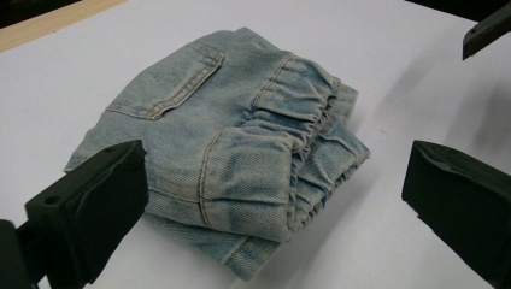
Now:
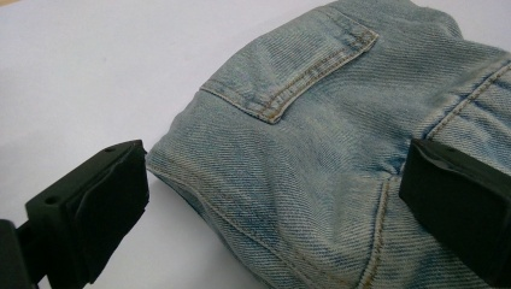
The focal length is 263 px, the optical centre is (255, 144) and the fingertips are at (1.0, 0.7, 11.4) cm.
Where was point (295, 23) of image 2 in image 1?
[170, 56]
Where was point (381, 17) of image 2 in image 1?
[225, 43]
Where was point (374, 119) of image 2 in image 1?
[228, 105]
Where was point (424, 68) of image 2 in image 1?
[253, 69]
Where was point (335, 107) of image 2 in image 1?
[207, 106]
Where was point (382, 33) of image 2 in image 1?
[226, 53]
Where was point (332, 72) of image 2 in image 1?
[201, 84]
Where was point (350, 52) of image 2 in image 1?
[210, 68]
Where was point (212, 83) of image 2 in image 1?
[113, 105]
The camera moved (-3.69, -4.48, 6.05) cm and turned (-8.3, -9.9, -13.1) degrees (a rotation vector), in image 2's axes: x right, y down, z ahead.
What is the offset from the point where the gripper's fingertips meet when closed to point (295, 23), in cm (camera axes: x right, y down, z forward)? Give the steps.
Same point in image 1: (170, 56)
Lens distortion: small
Without the rotation = (170, 56) rotated by (8.3, 9.9, 13.1) degrees = (241, 3)
Shift in x = 241 - 295 = -54 px
Pixels from centre = 241 - 255 = -14 px
Depth = (focal length · move right - pixels from centre · move ahead) / shift = (263 · (-3.69) - (-14) · 6.05) / (-54) = (-970.47 - (-84.7)) / (-54) = -885.77 / (-54) = 16.4 cm
Right of the camera = (x - centre x) · depth / focal length = (295 - 255) · 16.4 / 263 = 2.5 cm
Down from the camera = (y - centre y) · depth / focal length = (23 - 144) · 16.4 / 263 = -7.5 cm
Offset = (right, down, depth) - fingertips = (2.5, -7.5, 16.4) - (1.0, 0.7, 11.4) = (1.5, -8.2, 5.0) cm
Between the fingers? no
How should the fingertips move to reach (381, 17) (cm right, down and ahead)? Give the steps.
Same point in image 1: (225, 43)
Lens distortion: small
Without the rotation = (225, 43) rotated by (8.3, 9.9, 13.1) degrees = (300, -3)
Shift in x = 300 - 381 = -81 px
Pixels from centre = 300 - 255 = 45 px
Depth = (focal length · move right - pixels from centre · move ahead) / shift = (263 · (-3.69) - 45 · 6.05) / (-81) = (-970.47 - 272.25) / (-81) = -1242.72 / (-81) = 15.3 cm
Right of the camera = (x - centre x) · depth / focal length = (381 - 255) · 15.3 / 263 = 7.3 cm
Down from the camera = (y - centre y) · depth / focal length = (17 - 144) · 15.3 / 263 = -7.4 cm
Offset = (right, down, depth) - fingertips = (7.3, -7.4, 15.3) - (1.0, 0.7, 11.4) = (6.3, -8.1, 3.9) cm
Between the fingers? no
